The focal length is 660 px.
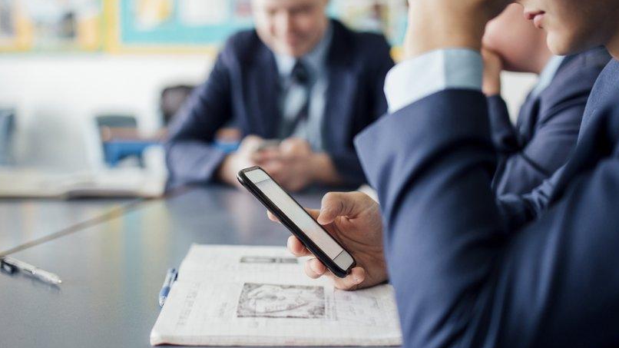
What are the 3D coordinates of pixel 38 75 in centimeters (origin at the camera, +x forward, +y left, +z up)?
(461, 186, 67)

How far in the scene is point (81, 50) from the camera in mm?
4498

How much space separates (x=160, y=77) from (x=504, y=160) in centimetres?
347

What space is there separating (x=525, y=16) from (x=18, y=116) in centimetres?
459

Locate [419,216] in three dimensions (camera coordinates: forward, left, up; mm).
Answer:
(509, -85, -33)

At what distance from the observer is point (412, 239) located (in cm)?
51

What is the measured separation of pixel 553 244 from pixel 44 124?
4668 millimetres

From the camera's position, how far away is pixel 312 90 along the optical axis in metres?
2.06

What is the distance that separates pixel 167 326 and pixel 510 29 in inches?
39.1

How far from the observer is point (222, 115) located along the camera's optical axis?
2108mm

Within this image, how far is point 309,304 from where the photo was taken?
73 centimetres

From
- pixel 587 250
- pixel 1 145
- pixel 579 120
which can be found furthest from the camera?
pixel 1 145

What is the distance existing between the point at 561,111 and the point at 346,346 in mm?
681

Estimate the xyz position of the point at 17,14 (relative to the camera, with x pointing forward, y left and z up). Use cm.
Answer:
(456, 198, 108)

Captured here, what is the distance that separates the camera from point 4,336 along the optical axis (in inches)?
26.2

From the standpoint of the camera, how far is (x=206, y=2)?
4.29m

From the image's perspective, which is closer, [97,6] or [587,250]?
[587,250]

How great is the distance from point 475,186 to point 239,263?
0.46 metres

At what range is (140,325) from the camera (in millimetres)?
696

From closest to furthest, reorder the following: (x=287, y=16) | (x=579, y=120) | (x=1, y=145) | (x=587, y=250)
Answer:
(x=587, y=250)
(x=579, y=120)
(x=287, y=16)
(x=1, y=145)

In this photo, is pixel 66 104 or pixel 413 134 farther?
pixel 66 104

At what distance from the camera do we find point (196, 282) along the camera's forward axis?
80 cm

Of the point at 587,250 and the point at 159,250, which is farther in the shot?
the point at 159,250
